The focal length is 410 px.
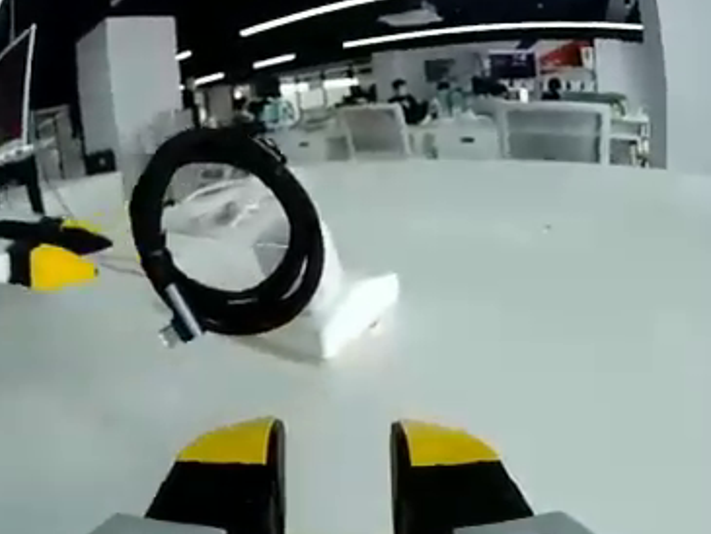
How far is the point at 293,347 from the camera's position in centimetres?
25.0

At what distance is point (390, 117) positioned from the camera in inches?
91.38

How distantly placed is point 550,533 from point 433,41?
5462mm

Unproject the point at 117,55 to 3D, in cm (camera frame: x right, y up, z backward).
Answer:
(-266.1, 235.6, -364.6)

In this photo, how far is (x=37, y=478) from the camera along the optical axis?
14.1cm

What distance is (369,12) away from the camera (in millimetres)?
4612

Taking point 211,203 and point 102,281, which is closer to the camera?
point 102,281

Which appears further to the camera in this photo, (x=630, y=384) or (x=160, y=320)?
(x=160, y=320)

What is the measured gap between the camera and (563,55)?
14.624ft

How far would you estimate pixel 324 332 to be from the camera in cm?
23.3

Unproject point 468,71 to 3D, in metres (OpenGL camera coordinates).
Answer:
(1.421, 2.403, -4.582)

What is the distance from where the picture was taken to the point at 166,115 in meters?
3.793

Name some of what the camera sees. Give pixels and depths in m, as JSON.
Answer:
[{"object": "charger", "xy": [339, 306], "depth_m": 0.241}, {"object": "desk", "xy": [655, 367], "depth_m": 0.188}]

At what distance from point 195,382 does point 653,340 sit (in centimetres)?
28.5

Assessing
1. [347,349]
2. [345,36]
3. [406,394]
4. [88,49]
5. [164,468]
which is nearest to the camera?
[164,468]

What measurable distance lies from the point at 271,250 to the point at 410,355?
101 mm

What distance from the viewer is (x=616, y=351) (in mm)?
210

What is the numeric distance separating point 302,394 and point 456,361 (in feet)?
0.290
